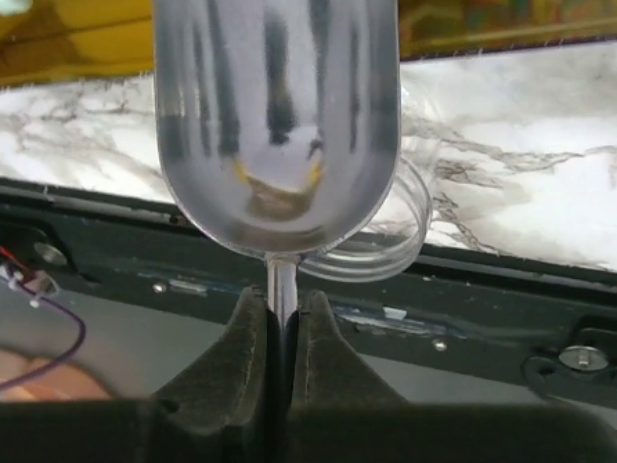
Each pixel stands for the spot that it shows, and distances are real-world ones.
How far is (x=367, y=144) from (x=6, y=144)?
35.8 centimetres

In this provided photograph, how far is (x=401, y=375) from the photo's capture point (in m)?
0.469

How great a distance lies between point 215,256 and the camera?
41.1 cm

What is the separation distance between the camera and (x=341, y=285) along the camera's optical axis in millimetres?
391

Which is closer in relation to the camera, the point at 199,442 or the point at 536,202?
the point at 199,442

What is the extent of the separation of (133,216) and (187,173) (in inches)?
12.89

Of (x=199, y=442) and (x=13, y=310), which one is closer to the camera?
(x=199, y=442)

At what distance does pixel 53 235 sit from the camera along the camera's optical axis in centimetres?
46.2

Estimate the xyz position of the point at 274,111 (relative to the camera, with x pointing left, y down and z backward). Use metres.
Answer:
(0.006, -0.021, -0.097)

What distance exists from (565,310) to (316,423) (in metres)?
0.344

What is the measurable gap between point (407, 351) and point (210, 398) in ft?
1.220

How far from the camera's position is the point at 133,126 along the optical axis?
320mm

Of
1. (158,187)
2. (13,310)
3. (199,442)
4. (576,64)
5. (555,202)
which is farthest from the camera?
(13,310)

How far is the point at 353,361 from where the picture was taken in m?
0.093

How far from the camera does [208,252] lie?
1.341 feet

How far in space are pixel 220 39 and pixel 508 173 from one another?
0.669 ft

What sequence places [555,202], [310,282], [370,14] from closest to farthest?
[370,14]
[555,202]
[310,282]

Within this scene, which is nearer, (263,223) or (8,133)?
(263,223)

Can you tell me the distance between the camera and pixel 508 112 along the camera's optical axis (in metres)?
0.235

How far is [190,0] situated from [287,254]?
5.0cm

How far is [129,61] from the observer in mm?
217

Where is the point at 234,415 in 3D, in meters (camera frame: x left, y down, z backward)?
(0.009, 0.023, -0.068)

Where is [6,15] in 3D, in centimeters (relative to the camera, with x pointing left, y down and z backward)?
(15.6, -11.2, -27.9)
